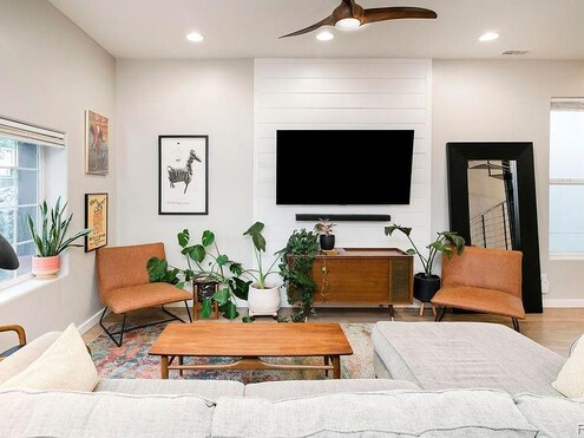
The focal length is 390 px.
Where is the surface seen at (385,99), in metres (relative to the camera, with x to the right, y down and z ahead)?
(1.00, -1.28, 4.29)

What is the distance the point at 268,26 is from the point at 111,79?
5.97 feet

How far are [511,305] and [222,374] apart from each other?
2.56m

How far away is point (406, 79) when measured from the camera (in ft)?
14.1

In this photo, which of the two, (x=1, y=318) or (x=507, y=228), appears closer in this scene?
(x=1, y=318)

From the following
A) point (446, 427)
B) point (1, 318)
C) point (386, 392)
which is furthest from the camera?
point (1, 318)

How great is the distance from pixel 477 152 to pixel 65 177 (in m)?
4.08

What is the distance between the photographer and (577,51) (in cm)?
413

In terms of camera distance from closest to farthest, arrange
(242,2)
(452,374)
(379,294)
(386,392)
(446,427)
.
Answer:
(446,427)
(386,392)
(452,374)
(242,2)
(379,294)

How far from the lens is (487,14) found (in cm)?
325

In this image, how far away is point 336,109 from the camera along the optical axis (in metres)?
4.27

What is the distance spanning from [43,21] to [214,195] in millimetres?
2119

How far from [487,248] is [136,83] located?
13.5ft

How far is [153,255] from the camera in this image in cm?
396

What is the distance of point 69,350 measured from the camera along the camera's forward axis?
4.92 ft

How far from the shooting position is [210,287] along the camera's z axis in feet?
12.9

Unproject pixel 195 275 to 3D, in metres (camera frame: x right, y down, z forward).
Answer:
(-1.02, 0.60, 4.10)

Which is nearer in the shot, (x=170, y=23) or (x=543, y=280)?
(x=170, y=23)

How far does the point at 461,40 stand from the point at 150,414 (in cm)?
407

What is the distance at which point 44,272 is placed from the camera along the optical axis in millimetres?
2866

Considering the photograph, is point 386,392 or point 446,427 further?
point 386,392

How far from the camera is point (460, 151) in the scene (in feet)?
14.3

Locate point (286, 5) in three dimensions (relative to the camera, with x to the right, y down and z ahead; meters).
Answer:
(-0.05, -1.62, 2.98)
